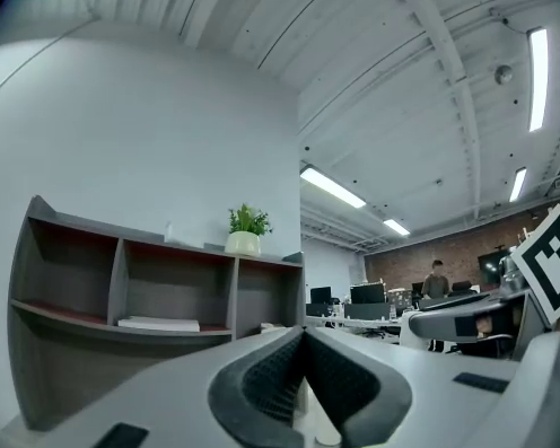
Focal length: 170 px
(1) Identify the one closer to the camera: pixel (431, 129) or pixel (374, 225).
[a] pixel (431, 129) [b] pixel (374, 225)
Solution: a
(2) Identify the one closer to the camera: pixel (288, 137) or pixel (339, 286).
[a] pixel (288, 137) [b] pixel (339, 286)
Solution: a
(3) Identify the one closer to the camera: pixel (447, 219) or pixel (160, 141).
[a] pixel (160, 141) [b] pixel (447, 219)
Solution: a
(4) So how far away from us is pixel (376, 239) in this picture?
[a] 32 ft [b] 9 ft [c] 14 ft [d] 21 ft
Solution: c
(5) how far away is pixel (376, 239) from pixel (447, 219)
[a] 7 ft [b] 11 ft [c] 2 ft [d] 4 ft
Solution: a
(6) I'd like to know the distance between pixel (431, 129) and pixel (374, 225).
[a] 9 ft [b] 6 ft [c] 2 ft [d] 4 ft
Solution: a
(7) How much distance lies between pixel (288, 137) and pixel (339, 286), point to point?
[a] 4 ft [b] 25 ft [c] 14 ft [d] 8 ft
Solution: c
